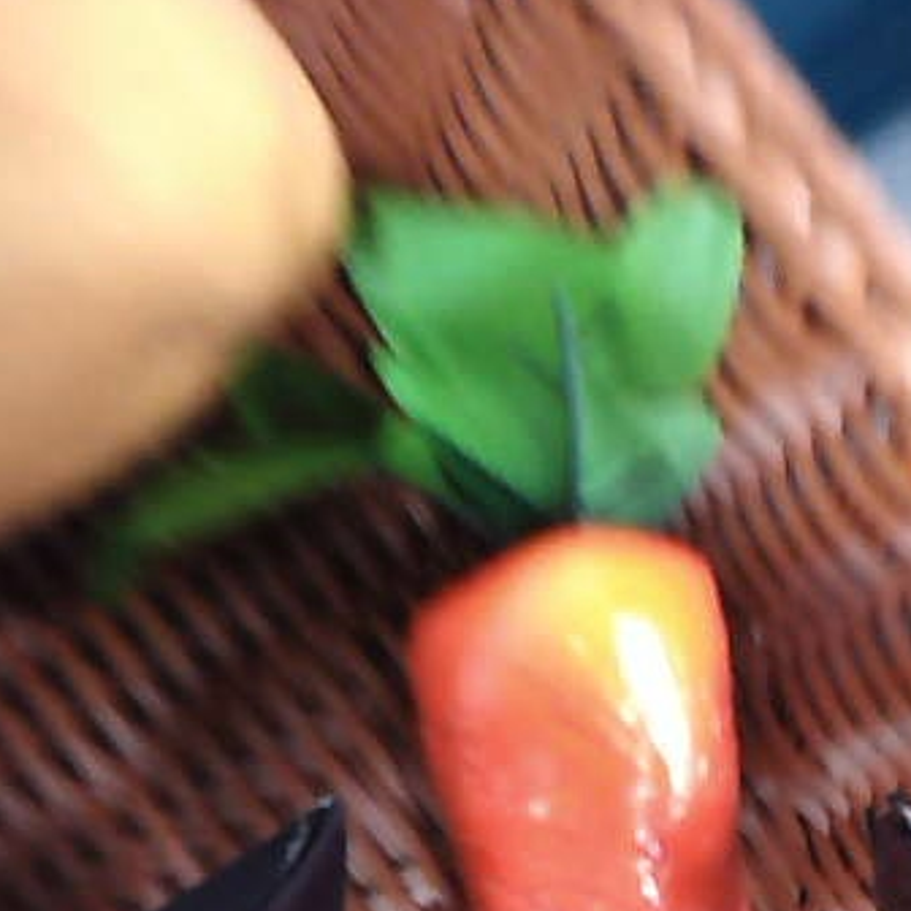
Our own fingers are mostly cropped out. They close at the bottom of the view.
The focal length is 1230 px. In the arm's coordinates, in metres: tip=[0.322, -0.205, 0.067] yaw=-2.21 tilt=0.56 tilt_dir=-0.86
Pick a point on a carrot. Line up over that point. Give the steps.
Carrot: pixel (595, 866)
Spot straight below the gripper: (572, 871)
Error right in the image ≈ -0.005 m
Error up in the image ≈ 0.003 m
Image right, in the arm's axes = (cos(yaw), sin(yaw)) = (cos(-2.21), sin(-2.21)) = (-0.597, -0.803)
Image up, in the arm's axes = (-sin(yaw), cos(yaw)) = (0.803, -0.597)
Move = error right × image right + error up × image up = -0.005 × (-0.597, -0.803) + 0.003 × (0.803, -0.597) = (0.005, 0.002) m
New position = tip + move = (0.322, -0.205) + (0.005, 0.002) = (0.327, -0.203) m
Distance to move = √(0.005² + 0.002²) = 0.005 m
Lined up before moving (within 0.02 m)? 0.005 < 0.02, so yes
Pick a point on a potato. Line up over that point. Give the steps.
Potato: pixel (1, 215)
Spot straight below the gripper: (572, 871)
Error right in the image ≈ -0.061 m
Error up in the image ≈ 0.063 m
Image right, in the arm's axes = (cos(yaw), sin(yaw)) = (cos(-2.21), sin(-2.21)) = (-0.597, -0.803)
Image up, in the arm's axes = (-sin(yaw), cos(yaw)) = (0.803, -0.597)
Move = error right × image right + error up × image up = -0.061 × (-0.597, -0.803) + 0.063 × (0.803, -0.597) = (0.087, 0.011) m
New position = tip + move = (0.322, -0.205) + (0.087, 0.011) = (0.409, -0.194) m
Distance to move = √(0.087² + 0.011²) = 0.088 m
Lined up before moving (within 0.02 m)? 0.088 ≥ 0.02, so no
